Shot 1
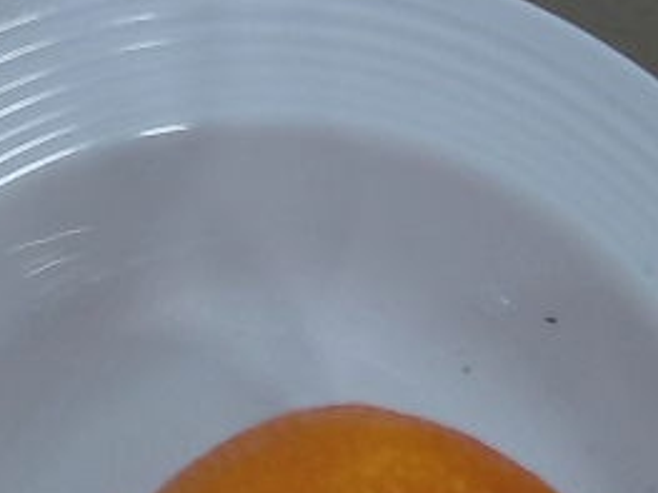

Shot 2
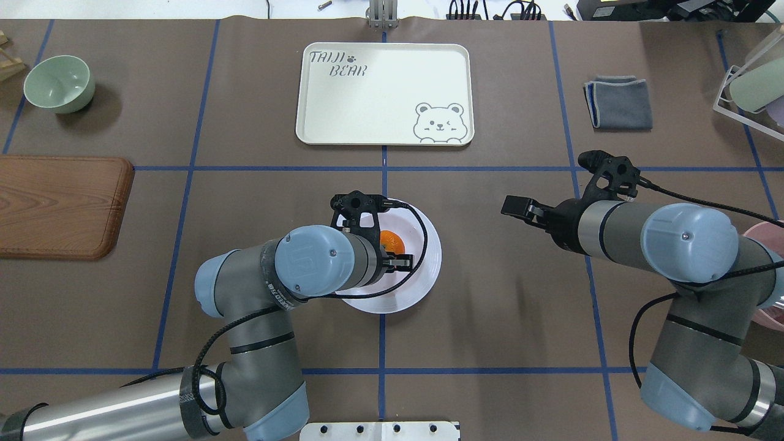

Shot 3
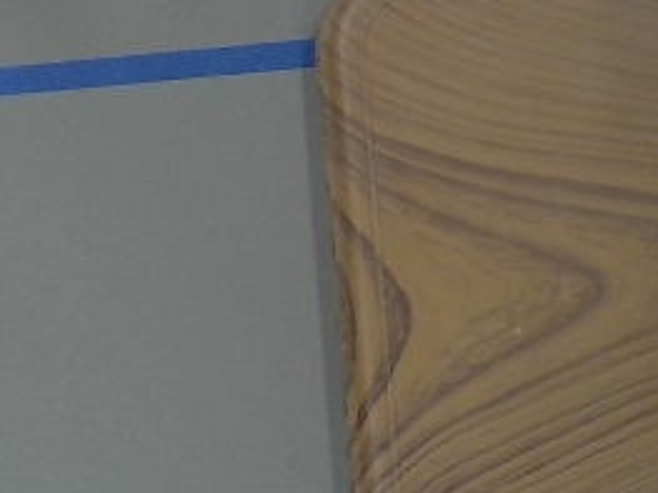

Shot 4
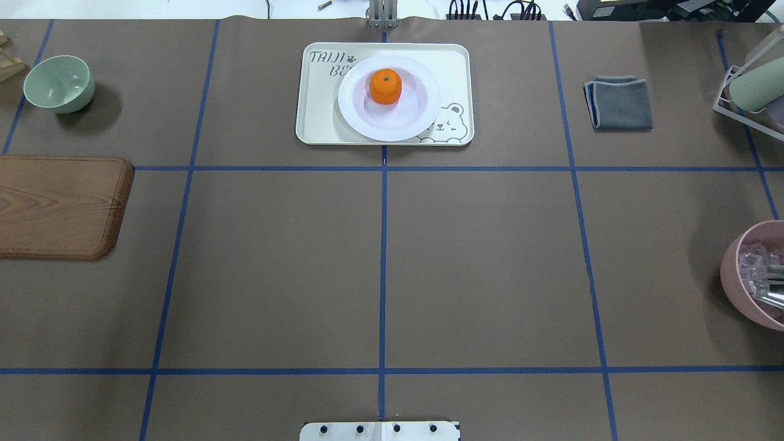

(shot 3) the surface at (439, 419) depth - 38.6 centimetres
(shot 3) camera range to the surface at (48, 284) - 38.9 centimetres
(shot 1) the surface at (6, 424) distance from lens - 18.2 centimetres
